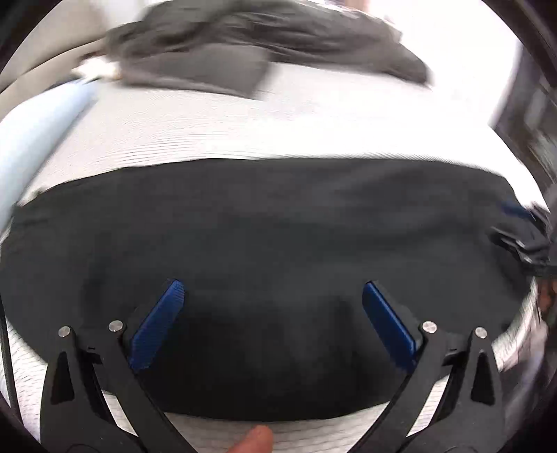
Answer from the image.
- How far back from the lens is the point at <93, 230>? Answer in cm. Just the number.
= 16.6
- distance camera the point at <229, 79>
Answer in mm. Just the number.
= 389
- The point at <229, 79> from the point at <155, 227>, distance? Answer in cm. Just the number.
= 38.5
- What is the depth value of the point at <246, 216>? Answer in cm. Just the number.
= 18.8
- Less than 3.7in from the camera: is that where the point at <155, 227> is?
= no
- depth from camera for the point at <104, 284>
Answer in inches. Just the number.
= 5.4
